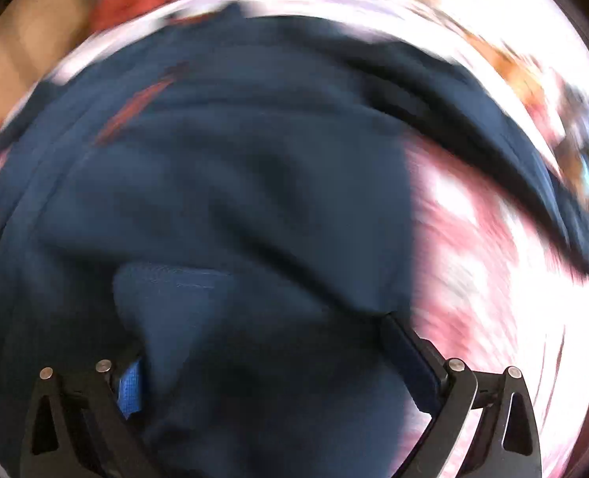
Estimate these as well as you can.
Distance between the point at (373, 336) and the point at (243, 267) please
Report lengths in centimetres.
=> Around 7.4 cm.
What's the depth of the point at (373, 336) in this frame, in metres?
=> Around 0.112 m.
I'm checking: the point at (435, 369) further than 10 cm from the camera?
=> No.
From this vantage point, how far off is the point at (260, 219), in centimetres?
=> Around 11.8 cm.
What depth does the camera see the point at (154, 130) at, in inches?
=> Around 4.9 in.
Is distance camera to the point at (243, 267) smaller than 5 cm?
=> No.
